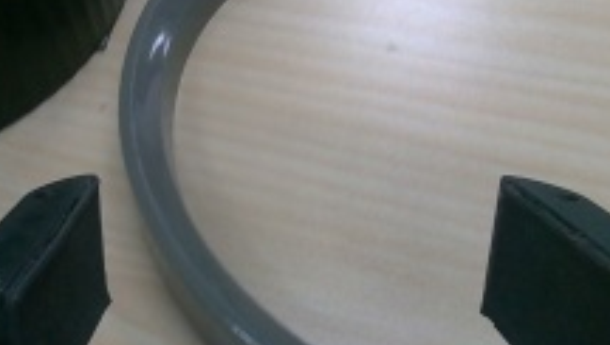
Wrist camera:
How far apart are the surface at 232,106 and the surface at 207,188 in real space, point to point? 3.4 centimeters
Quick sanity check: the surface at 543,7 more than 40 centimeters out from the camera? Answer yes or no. no
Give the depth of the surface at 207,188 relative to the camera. 19.1 centimeters
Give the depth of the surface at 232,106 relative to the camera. 21.0 centimeters
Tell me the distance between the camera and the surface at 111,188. 19.2 centimeters
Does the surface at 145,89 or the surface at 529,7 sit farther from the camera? the surface at 529,7
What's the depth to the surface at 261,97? 21.3 centimeters
